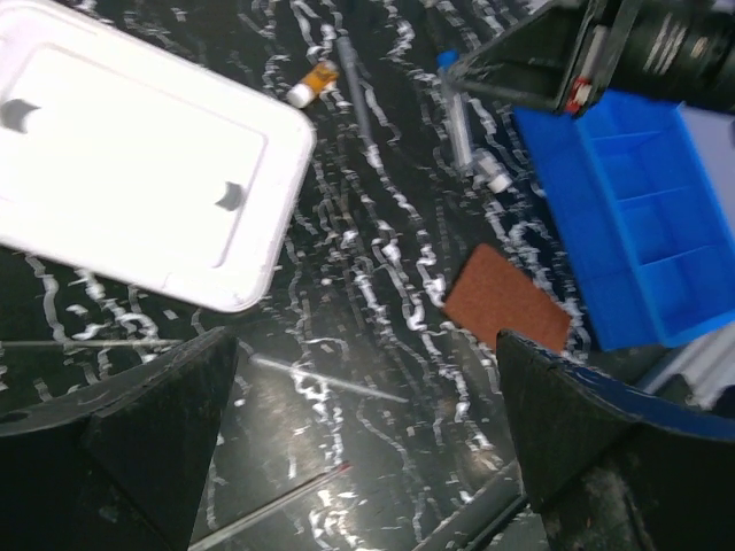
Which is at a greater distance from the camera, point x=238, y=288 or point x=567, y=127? point x=567, y=127
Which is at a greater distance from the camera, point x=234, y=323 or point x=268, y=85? point x=268, y=85
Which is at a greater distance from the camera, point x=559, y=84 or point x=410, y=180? point x=410, y=180
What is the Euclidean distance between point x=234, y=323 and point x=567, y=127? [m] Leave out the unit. 0.429
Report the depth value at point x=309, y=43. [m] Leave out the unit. 0.502
